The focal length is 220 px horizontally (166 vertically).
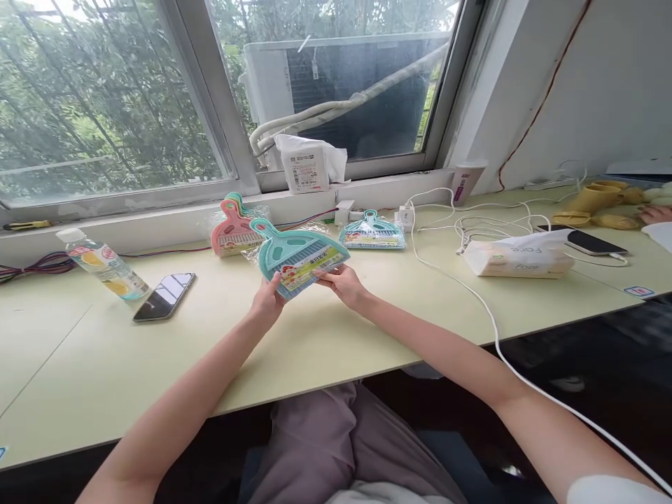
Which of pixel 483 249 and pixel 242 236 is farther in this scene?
pixel 242 236

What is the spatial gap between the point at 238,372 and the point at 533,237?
1.912 ft

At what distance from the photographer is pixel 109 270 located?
0.38 metres

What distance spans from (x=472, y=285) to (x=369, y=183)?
50.0cm

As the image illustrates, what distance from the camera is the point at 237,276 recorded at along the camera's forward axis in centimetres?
57.4

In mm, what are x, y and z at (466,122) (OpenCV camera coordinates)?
(397, -532, 758)

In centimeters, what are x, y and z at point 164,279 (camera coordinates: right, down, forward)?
(-44.2, 9.5, 51.4)

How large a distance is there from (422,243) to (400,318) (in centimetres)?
34.6

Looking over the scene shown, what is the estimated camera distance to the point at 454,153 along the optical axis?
83.8 cm

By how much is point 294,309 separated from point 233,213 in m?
0.36

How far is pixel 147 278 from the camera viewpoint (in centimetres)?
52.1

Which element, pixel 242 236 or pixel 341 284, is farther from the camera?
pixel 242 236

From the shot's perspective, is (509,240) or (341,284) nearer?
(341,284)

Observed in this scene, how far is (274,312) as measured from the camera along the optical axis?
0.36 metres

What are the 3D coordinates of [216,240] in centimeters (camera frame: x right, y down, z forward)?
(-32.1, -4.1, 55.7)

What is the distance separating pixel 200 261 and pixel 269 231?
1.042 ft

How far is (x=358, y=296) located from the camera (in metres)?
0.37

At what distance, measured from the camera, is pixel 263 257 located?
39.4cm

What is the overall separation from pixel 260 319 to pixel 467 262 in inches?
18.65

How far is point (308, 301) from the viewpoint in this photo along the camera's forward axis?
395 mm

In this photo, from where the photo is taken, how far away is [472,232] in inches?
27.13
